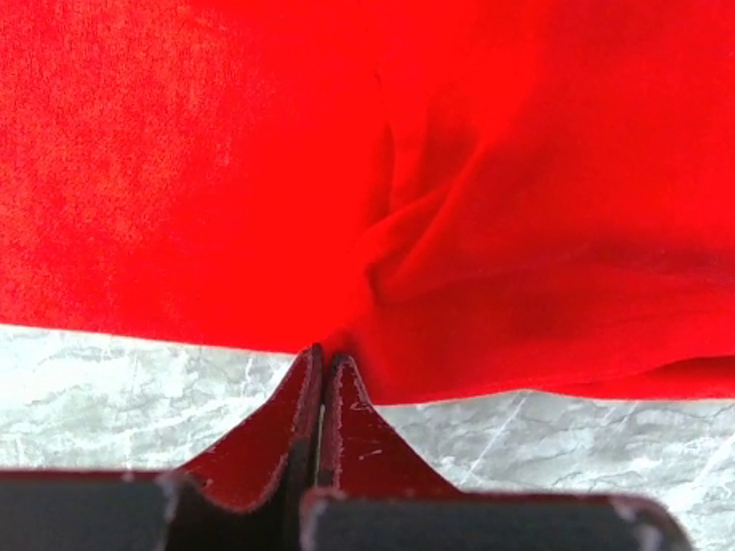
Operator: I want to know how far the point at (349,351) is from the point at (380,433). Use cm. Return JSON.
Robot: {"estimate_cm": 5.6}
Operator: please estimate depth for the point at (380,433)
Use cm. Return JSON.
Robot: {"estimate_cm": 9.5}
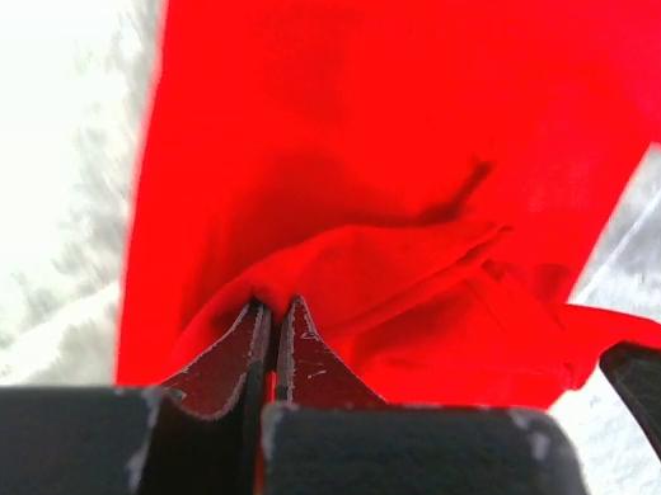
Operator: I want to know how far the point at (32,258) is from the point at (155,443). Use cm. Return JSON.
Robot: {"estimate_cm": 17.0}
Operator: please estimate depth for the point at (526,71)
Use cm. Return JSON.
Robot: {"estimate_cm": 21.0}
